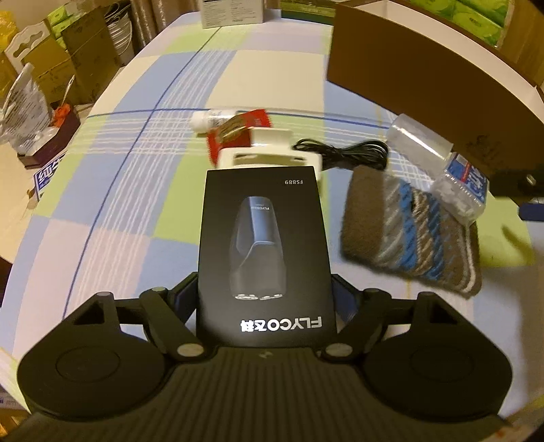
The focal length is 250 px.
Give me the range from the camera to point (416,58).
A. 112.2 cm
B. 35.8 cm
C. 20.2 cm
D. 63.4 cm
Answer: C
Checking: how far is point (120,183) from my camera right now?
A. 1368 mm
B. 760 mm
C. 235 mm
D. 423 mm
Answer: C
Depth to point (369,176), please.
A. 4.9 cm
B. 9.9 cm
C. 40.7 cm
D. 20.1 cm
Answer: D
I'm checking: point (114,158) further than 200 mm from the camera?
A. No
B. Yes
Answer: B
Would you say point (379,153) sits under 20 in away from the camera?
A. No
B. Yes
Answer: B
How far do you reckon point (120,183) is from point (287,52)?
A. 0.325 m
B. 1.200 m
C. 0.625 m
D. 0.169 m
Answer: A
